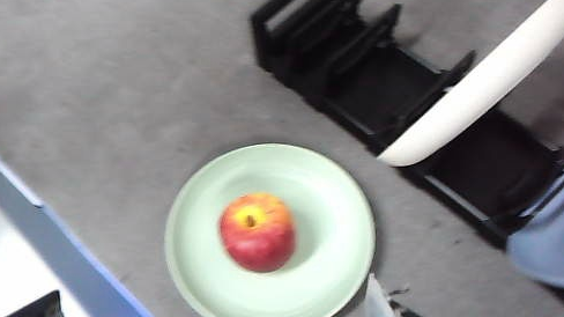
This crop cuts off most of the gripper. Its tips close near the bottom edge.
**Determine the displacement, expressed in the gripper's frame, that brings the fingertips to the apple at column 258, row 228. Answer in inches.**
Right 1.4 in, down 4.5 in, forward 12.2 in

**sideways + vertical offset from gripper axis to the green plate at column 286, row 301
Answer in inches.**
Right 2.5 in, down 7.6 in

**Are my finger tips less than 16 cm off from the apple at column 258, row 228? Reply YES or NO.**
NO

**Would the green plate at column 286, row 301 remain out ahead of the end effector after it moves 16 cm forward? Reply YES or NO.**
YES

